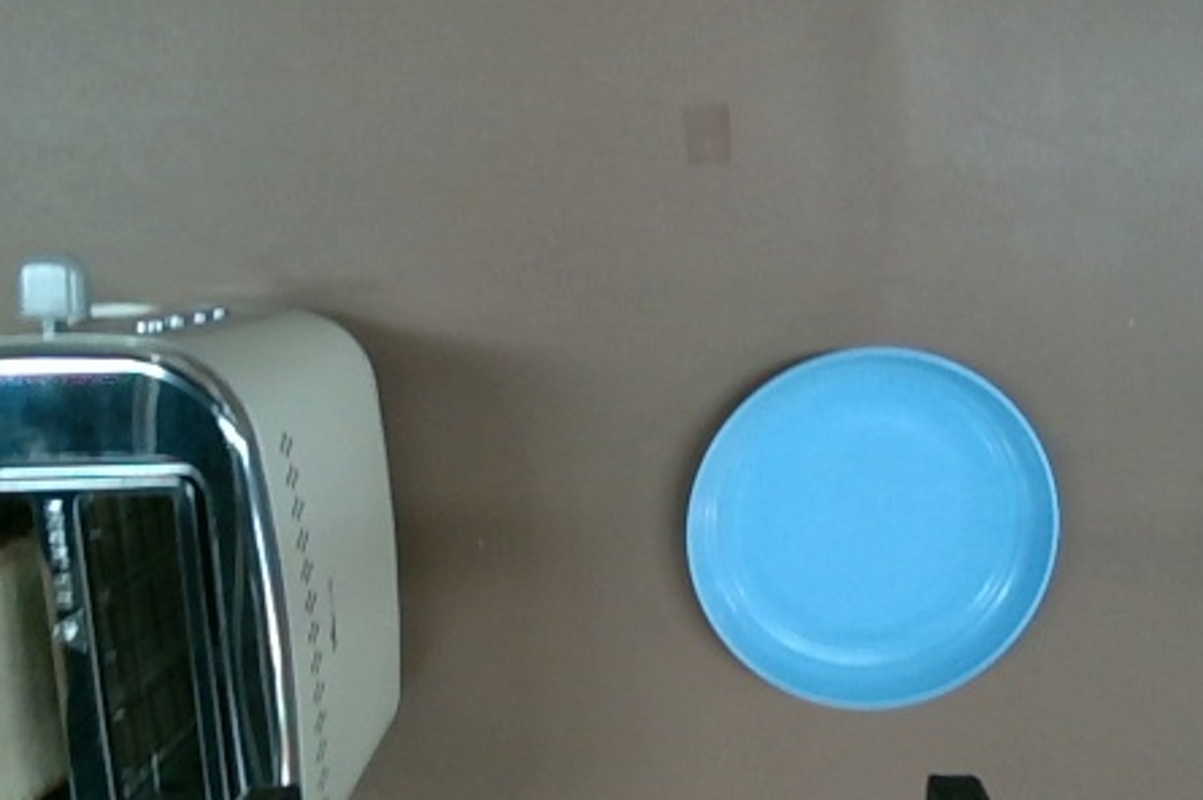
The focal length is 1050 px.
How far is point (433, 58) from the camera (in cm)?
53.0
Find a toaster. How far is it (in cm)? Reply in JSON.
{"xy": [190, 458], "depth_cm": 37.8}
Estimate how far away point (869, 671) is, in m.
0.582
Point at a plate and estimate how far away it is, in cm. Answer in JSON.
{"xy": [877, 504], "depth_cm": 57.2}
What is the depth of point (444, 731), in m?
0.595
